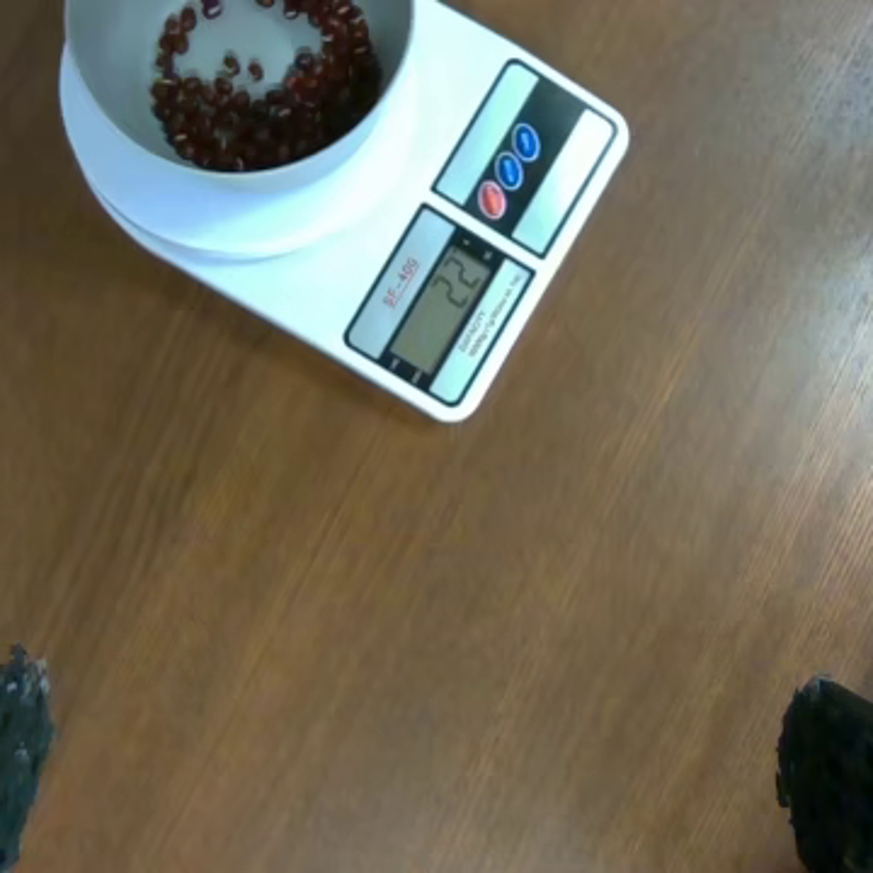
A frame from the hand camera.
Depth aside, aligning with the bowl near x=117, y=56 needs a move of 117mm left and 72mm up.
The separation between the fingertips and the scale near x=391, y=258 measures 255mm.
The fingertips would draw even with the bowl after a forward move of 256mm.
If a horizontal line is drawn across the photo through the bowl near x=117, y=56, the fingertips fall below it.
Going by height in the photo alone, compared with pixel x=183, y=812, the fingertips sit higher.
